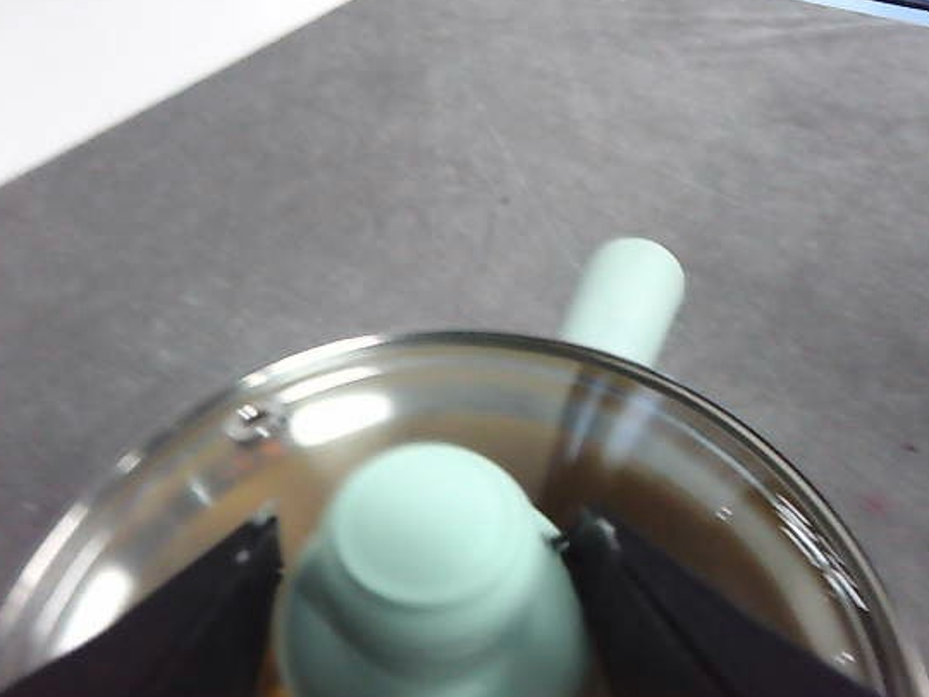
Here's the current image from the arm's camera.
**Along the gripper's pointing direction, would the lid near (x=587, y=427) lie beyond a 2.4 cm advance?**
yes

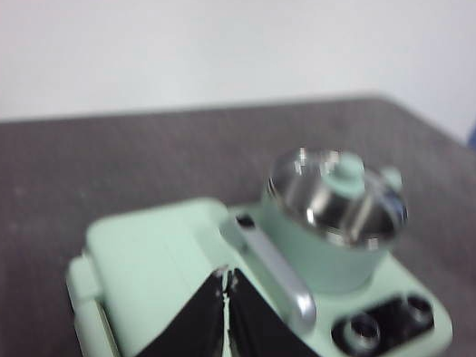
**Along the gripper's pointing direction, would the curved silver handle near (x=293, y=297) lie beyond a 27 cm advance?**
no

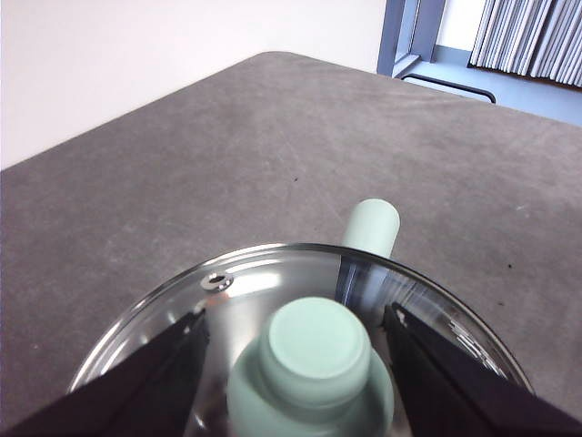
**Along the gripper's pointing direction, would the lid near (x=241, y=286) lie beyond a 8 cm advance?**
no

